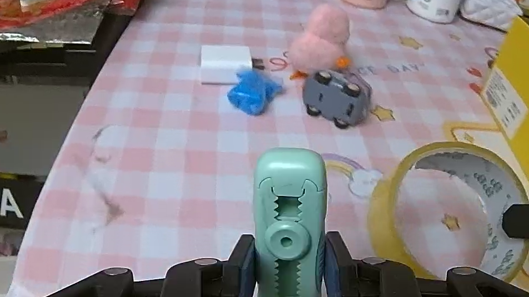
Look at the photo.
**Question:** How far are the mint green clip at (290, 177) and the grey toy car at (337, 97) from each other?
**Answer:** 272 millimetres

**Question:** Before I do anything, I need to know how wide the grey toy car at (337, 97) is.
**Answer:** 65 millimetres

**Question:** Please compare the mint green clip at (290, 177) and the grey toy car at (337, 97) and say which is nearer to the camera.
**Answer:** the mint green clip

